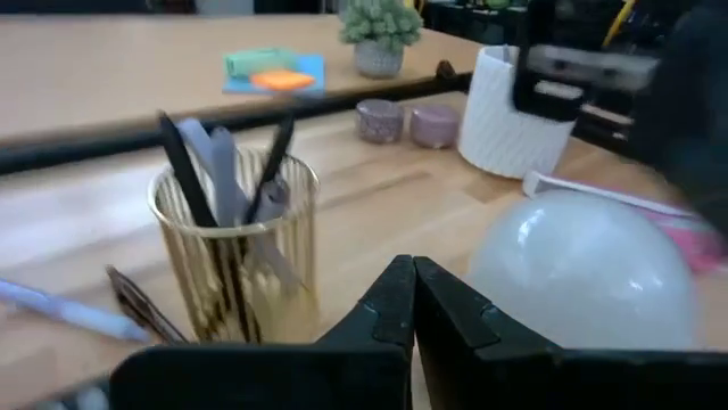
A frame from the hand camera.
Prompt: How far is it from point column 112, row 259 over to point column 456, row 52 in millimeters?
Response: 883

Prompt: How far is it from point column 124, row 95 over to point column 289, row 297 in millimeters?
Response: 482

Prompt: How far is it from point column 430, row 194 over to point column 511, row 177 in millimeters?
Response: 102

